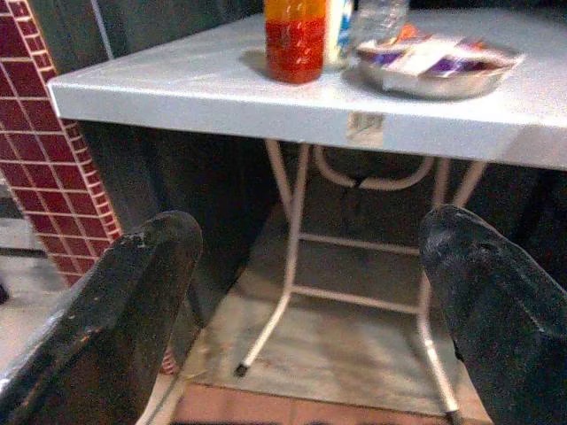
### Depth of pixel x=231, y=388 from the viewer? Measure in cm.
The camera is 85.4 cm from pixel x=231, y=388.

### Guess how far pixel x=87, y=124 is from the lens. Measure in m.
Close to 0.485 m.

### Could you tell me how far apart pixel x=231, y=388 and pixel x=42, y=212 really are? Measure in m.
Straight line: 0.569 m.

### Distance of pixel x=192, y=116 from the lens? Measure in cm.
37.6 cm from the camera.

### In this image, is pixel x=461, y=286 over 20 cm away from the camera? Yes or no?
No.

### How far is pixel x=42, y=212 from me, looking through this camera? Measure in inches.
22.4 in, roughly.

